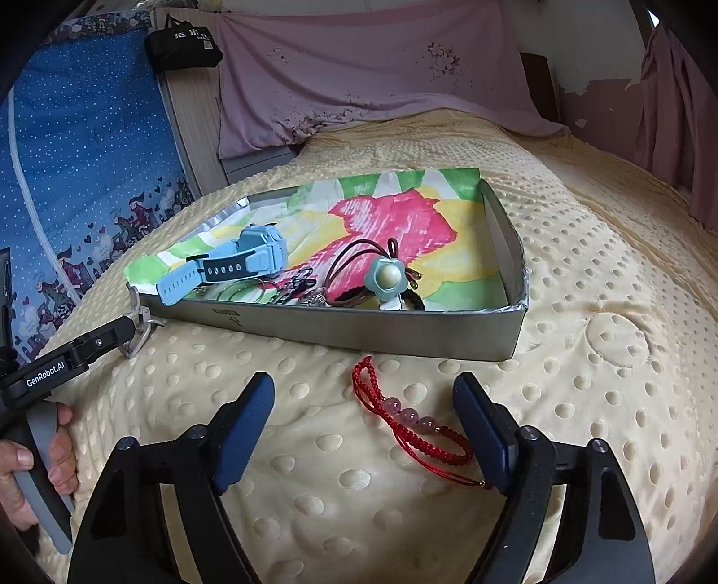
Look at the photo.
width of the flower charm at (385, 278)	2.3 cm
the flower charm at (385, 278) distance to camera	14.5 cm
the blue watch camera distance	19.1 cm
